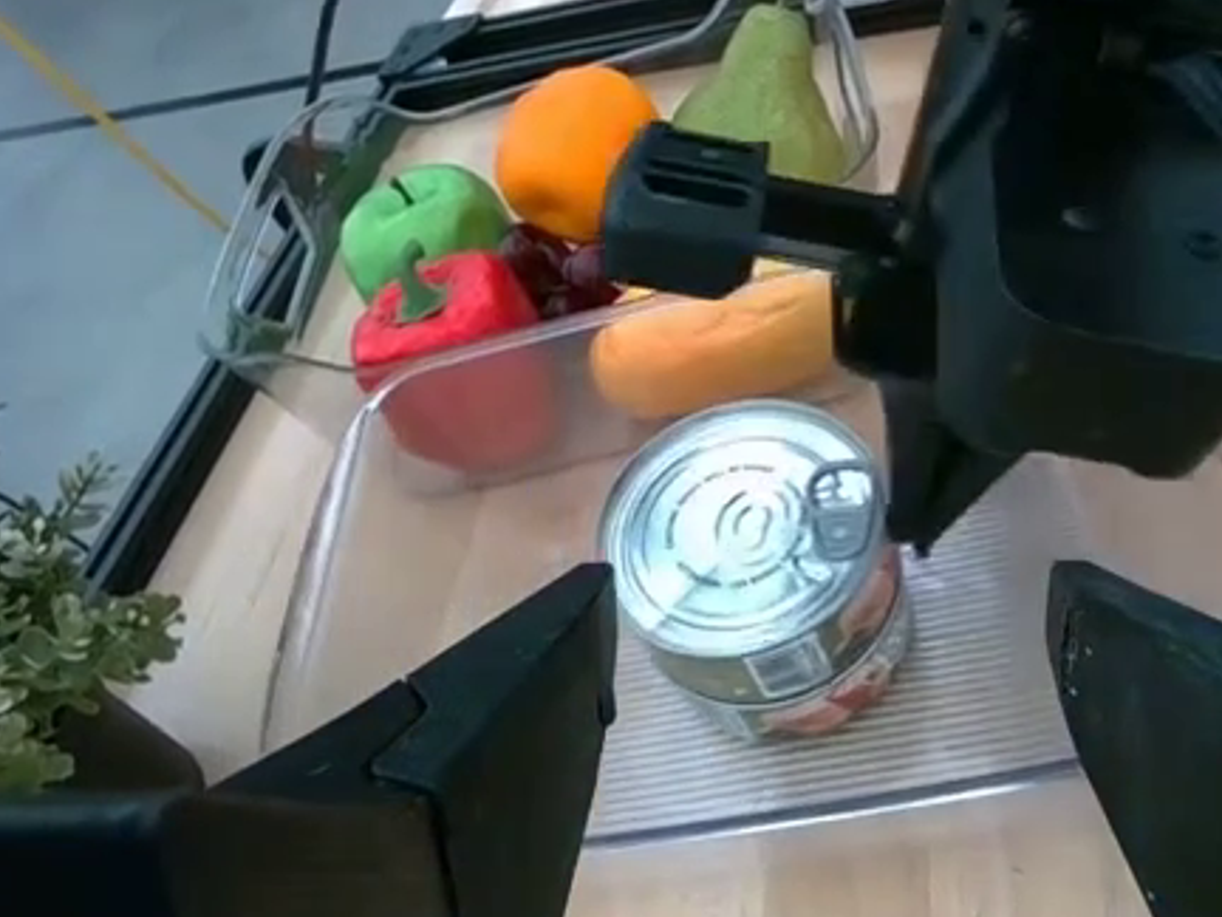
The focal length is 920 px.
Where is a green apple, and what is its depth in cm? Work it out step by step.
Position in the image: (437, 210)
Edges: (340, 257), (493, 191)
Apparent span = sqrt((493 - 340)**2 + (257 - 191)**2) = 167 px
Actual span ~ 7.3 cm
Depth = focal length * actual span / apparent span = 920 * 7.3 / 167 = 40.2 cm
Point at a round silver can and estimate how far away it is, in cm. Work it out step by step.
Position in the image: (745, 510)
Edges: (708, 410), (797, 694)
Apparent span = sqrt((797 - 708)**2 + (694 - 410)**2) = 298 px
Actual span ~ 8.9 cm
Depth = focal length * actual span / apparent span = 920 * 8.9 / 298 = 27.5 cm
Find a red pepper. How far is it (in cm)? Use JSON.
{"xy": [468, 411], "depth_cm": 35.5}
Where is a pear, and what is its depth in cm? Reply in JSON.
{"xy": [756, 100], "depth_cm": 37.7}
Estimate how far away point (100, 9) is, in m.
3.608
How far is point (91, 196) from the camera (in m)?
2.651
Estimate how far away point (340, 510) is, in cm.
41.3
